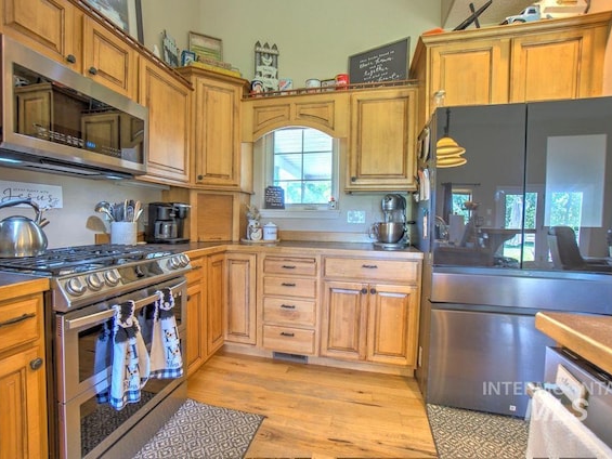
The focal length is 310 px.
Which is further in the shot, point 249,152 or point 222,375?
point 249,152

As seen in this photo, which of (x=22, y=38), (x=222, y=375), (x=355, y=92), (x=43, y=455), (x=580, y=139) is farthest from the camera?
(x=355, y=92)

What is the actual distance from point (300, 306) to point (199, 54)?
251cm

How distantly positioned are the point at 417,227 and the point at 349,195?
68 cm

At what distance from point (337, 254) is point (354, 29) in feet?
6.99

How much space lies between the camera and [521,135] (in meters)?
1.76

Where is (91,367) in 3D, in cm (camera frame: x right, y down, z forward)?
(-86, 56, 119)

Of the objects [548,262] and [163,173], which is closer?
[548,262]

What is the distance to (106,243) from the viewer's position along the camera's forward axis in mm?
2059

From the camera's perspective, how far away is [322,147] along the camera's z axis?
2.98m

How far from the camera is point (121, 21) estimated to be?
6.82 ft

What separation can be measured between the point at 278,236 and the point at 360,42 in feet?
6.41

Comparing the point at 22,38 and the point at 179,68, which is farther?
the point at 179,68

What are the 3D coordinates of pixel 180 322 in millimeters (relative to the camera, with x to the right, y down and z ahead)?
(-734, 539, 1746)

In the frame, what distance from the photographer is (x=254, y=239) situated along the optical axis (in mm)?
2750

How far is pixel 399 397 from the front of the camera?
1990 mm

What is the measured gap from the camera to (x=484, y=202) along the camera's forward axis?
5.86ft

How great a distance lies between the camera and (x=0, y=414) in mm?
925

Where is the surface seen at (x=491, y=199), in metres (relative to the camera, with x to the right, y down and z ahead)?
(1.04, -0.17, 1.78)

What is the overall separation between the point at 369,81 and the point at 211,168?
1.58 meters

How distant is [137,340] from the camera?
1.32 metres

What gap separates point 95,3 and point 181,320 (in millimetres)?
2052

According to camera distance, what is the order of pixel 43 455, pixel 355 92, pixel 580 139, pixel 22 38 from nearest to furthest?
pixel 43 455
pixel 22 38
pixel 580 139
pixel 355 92
